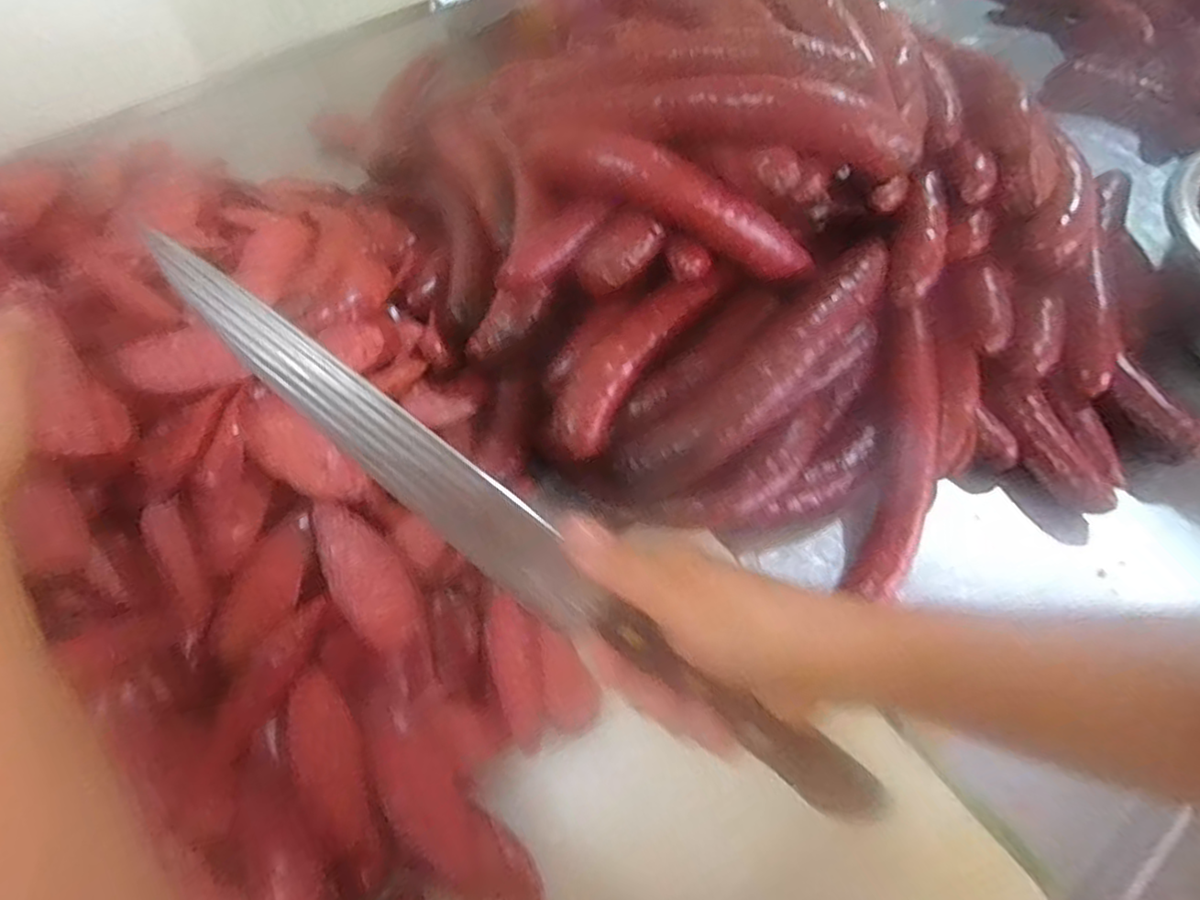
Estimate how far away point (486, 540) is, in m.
0.296
